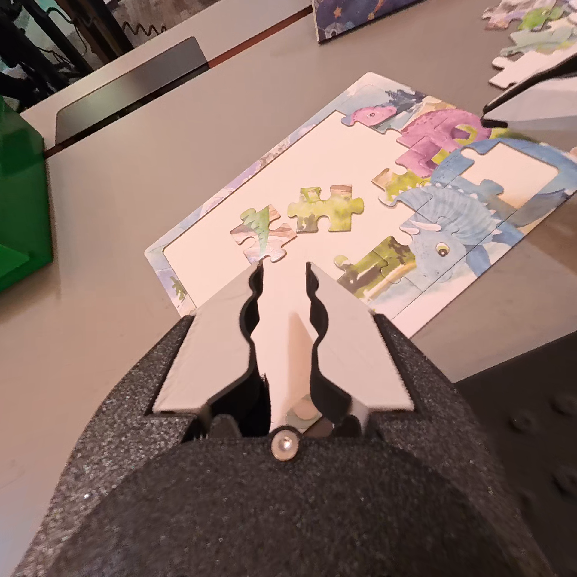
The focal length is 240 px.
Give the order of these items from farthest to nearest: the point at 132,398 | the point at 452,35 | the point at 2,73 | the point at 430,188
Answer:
the point at 2,73
the point at 452,35
the point at 430,188
the point at 132,398

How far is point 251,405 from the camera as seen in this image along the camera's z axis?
0.075 metres

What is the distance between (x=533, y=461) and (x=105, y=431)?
167mm

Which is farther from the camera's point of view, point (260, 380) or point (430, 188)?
point (430, 188)

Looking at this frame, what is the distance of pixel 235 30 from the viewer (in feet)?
1.168

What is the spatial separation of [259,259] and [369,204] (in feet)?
0.335

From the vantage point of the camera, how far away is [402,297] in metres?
0.168

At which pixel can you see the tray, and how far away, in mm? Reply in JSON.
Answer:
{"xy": [215, 199], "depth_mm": 243}

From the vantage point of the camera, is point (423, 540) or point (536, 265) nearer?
point (423, 540)

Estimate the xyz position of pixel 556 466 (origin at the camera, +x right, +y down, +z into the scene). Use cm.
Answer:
(11.7, 7.8, 10.6)

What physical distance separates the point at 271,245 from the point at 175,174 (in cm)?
15.9

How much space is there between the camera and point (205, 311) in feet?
0.313

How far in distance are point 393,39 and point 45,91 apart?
2.785 m

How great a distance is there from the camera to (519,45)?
221mm

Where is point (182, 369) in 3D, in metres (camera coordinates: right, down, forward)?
(-0.032, 0.024, 0.072)

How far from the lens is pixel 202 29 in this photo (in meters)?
0.380

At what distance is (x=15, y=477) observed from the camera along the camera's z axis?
18.8 cm

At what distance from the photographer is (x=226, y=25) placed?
367 millimetres
